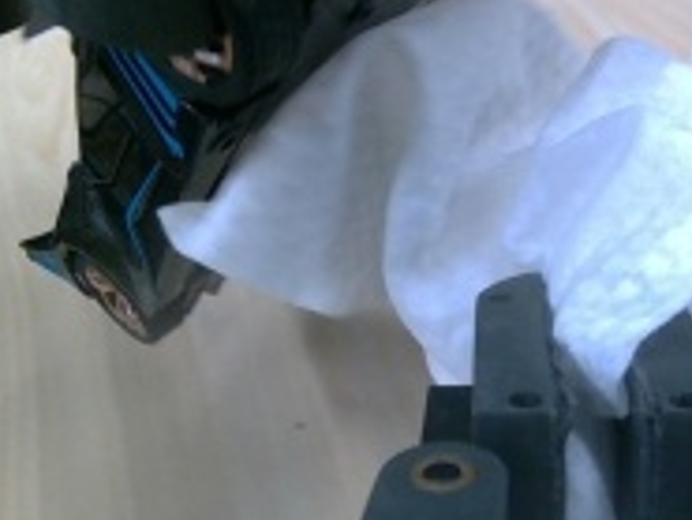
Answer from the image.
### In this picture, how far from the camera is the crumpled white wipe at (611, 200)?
9.4 centimeters.

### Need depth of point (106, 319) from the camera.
25.8 centimeters.

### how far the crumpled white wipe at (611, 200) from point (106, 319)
19.4 centimeters.

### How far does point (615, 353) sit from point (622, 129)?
2.9 centimeters.

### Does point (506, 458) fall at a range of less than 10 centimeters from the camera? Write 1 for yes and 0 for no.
1

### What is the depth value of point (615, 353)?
8.5 centimeters.

